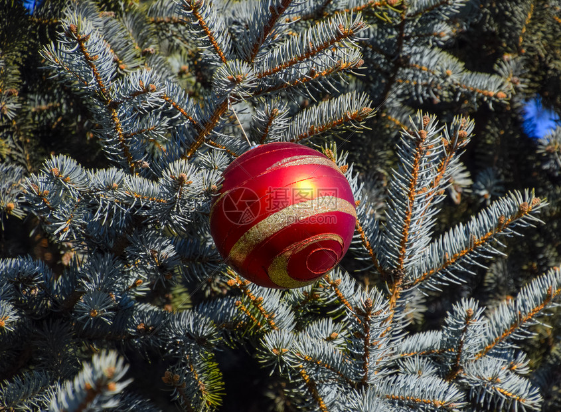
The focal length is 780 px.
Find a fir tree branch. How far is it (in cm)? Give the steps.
Location: (103, 93)
Edge pixels: (72, 24), (135, 169)
Size in pixels = sqrt((135 - 72)^2 + (169 - 24)^2) = 158 px
Real size ≈ 9.4 cm
Distance from the camera = focal length * real size / size in pixels = 780 * 9.4 / 158 = 46.4 cm
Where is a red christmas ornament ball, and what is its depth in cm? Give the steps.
Location: (283, 214)
Edge pixels: (253, 281), (313, 149)
Size in pixels = sqrt((313 - 253)^2 + (281 - 149)^2) = 145 px
Real size ≈ 7.7 cm
Distance from the camera = focal length * real size / size in pixels = 780 * 7.7 / 145 = 41.4 cm
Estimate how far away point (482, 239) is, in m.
0.484
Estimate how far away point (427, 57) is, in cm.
60.2
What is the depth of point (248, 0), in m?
0.575
